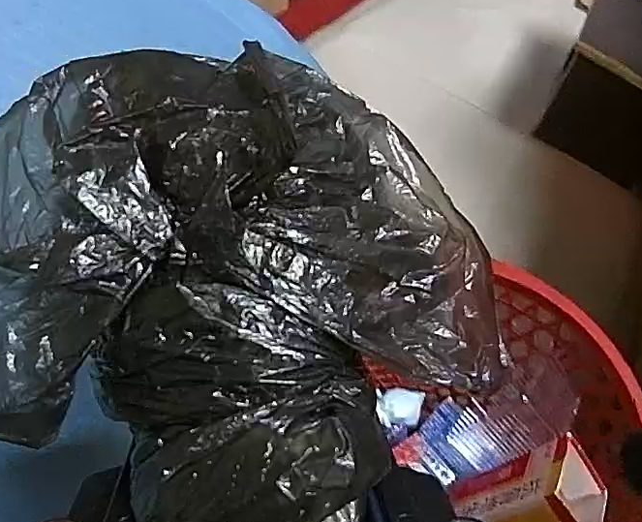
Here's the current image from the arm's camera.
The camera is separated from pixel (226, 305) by 91mm.
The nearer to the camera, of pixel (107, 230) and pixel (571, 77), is pixel (107, 230).
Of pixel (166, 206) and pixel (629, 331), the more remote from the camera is pixel (629, 331).
